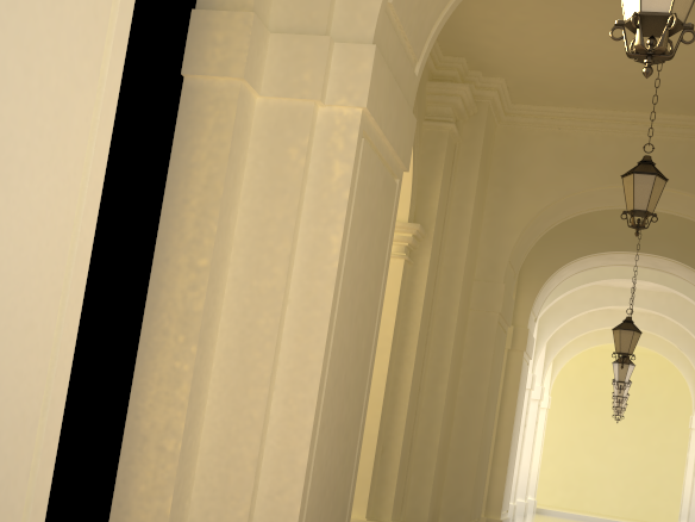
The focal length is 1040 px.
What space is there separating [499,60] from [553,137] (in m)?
1.97

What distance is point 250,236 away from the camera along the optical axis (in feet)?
22.5

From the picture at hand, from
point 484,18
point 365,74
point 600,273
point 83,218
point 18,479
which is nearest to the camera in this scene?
point 18,479

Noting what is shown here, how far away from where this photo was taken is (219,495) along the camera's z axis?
656 cm

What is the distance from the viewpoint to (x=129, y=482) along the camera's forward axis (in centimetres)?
640

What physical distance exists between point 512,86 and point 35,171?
12.0 m

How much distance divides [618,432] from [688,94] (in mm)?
27854

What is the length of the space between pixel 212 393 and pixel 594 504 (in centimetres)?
3534

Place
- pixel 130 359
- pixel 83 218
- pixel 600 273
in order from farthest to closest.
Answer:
pixel 600 273 > pixel 130 359 > pixel 83 218

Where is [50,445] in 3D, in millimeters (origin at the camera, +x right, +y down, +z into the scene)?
(-1029, 638, 3576)

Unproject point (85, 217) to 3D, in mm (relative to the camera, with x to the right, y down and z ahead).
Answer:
(-916, -147, 3682)

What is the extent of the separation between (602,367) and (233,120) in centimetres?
3568

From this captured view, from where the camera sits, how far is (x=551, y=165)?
1527cm

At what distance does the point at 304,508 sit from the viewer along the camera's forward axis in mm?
6594

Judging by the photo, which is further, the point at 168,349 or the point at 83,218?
the point at 168,349

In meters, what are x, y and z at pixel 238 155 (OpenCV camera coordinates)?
(-0.70, -0.67, 6.84)

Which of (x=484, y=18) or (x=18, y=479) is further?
(x=484, y=18)

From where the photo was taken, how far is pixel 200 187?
6.69 meters

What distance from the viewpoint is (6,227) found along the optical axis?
324 centimetres

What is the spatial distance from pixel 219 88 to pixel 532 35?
704 cm

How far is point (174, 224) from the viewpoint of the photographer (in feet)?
21.9

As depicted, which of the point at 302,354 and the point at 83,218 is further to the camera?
the point at 302,354

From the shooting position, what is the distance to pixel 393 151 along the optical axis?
25.7 ft
